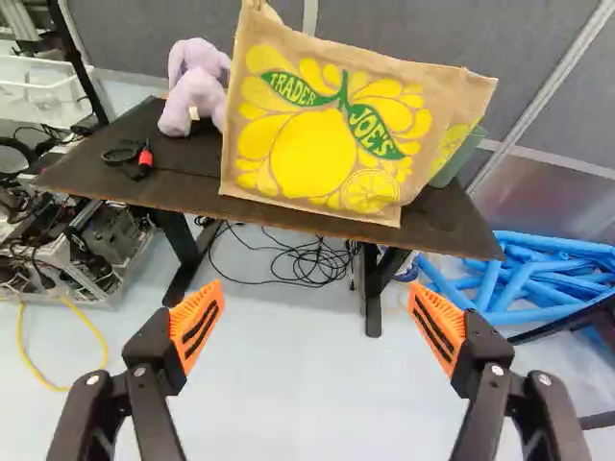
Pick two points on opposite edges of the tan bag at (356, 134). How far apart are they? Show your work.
Real size ≈ 44.1 cm
Endpoints: (228, 92), (444, 164)
Size in pixels = √((444 - 228)² + (164 - 92)²) = 228 px
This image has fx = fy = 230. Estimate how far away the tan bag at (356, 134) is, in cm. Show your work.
Distance = focal length × real size / size in pixels = 230 × 44.1 / 228 = 44.5 cm
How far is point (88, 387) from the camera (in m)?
0.096
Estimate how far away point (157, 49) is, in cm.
85.5
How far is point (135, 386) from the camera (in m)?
0.098
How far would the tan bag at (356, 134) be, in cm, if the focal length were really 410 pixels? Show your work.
Distance = focal length × real size / size in pixels = 410 × 44.1 / 228 = 79.3 cm
